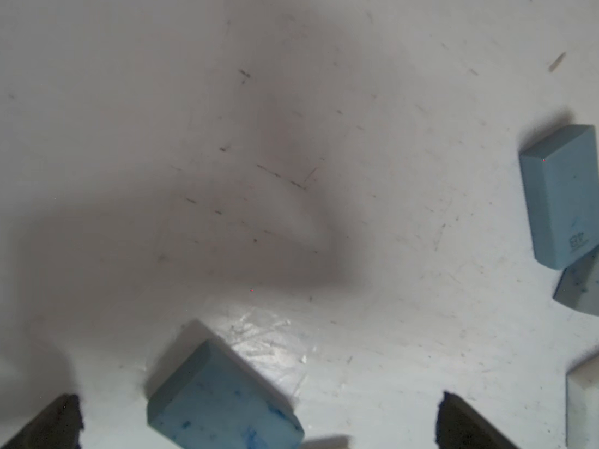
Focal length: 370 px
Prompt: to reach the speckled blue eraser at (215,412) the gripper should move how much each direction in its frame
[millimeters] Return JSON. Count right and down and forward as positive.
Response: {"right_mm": -11, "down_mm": 10, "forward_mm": 7}

